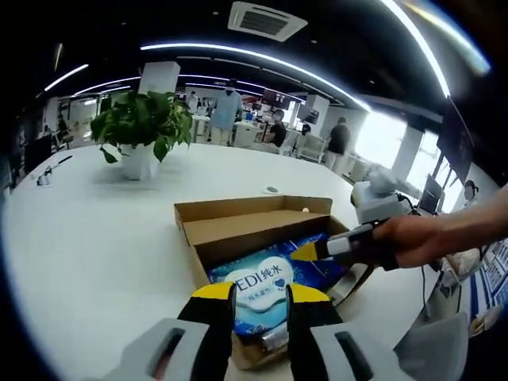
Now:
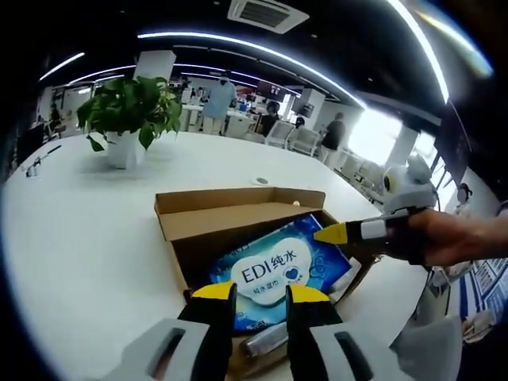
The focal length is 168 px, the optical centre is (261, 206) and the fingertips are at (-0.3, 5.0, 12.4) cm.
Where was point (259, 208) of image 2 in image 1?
[271, 215]
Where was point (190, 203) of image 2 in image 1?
[210, 212]
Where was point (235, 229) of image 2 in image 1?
[252, 234]
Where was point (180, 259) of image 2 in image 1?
[203, 262]
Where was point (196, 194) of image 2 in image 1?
[212, 203]
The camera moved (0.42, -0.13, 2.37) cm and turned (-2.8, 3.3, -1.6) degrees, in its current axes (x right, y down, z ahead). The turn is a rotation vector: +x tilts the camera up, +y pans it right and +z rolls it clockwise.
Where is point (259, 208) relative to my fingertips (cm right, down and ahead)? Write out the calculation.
Same point in image 1: (271, 215)
Lens distortion: small
With the camera's turn undone = (271, 215) rotated by (2.8, -3.3, 1.6) degrees = (261, 207)
Parallax in x = 261 - 259 = 2 px, too small to triangulate
Depth ~ 34.3 cm
Right of the camera = (x - centre x) * depth / focal length = (259 - 261) * 34.3 / 168 = -0.4 cm
Down from the camera = (y - centre y) * depth / focal length = (208 - 206) * 34.3 / 168 = 0.4 cm
From the fingertips = (right, down, depth) - fingertips = (-0.4, 0.4, 34.3) - (-0.3, 5.0, 12.4) = (-0.1, -4.6, 21.9) cm
Between the fingers? no
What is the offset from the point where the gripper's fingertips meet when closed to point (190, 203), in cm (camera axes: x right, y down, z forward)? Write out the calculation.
Same point in image 1: (210, 212)
Lens distortion: small
With the camera's turn undone = (210, 212) rotated by (2.8, -3.3, 1.6) degrees = (199, 202)
Parallax in x = 199 - 190 = 9 px, too small to triangulate
Depth ~ 31.0 cm
Right of the camera ~ -14.0 cm
Down from the camera ~ -0.6 cm
From the fingertips = (right, down, depth) - fingertips = (-14.0, -0.6, 31.0) - (-0.3, 5.0, 12.4) = (-13.7, -5.6, 18.6) cm
Between the fingers? no
